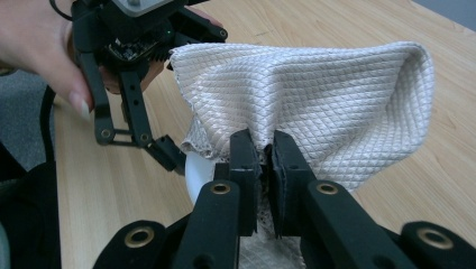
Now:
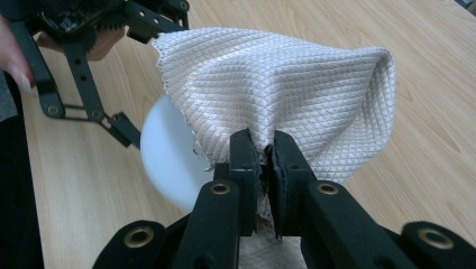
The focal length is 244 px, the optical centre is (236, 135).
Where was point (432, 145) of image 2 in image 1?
out of view
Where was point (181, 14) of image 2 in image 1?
moved
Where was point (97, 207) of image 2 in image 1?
hidden
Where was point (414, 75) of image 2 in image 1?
[451, 102]
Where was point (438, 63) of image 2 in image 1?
[474, 89]
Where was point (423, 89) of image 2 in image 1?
[465, 115]
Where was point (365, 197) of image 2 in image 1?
hidden
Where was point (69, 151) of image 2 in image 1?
[99, 192]
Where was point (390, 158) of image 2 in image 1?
[445, 190]
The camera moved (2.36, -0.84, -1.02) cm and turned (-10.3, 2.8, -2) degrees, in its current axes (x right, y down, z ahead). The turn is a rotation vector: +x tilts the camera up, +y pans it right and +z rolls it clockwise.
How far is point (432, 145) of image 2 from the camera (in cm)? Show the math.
In image 1: out of view, so can't triangulate
Estimated depth ≈ 26.0 cm
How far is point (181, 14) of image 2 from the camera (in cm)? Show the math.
In image 1: it moved, so can't triangulate
Estimated depth ≈ 18.0 cm
